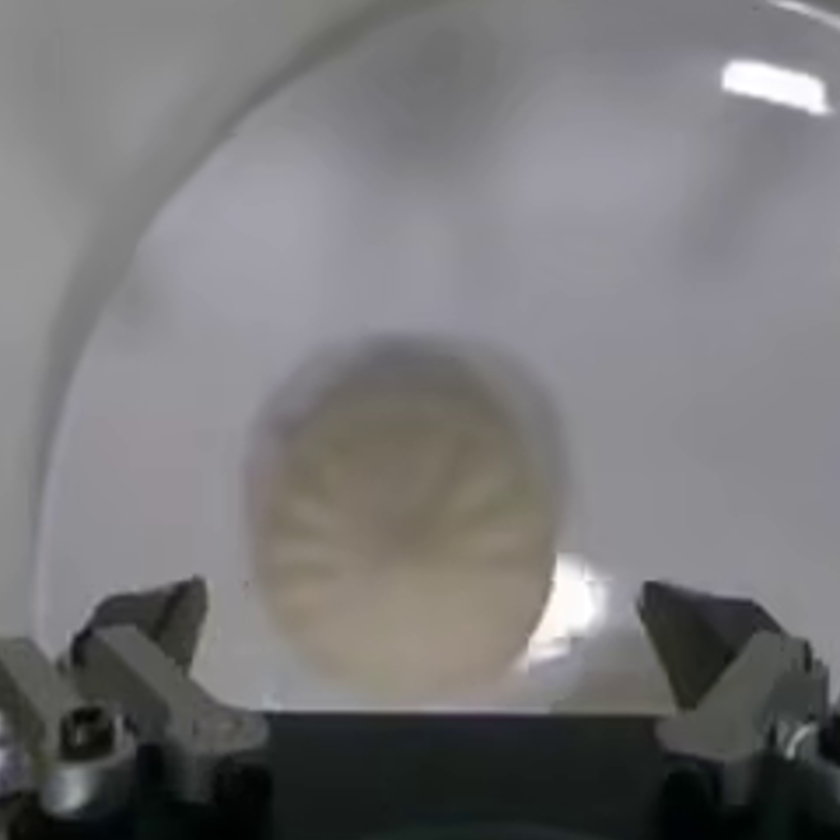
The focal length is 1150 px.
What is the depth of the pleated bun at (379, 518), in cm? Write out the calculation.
Physical size ≈ 8.5 cm
Endpoints: (250, 518), (558, 518)
Apparent size = 558 - 250 = 308 px
Depth = focal length · physical size / apparent size = 1150 · 8.5 / 308 = 31.7 cm
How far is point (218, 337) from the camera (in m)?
0.306
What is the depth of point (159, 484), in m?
0.306
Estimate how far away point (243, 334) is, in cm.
30.8
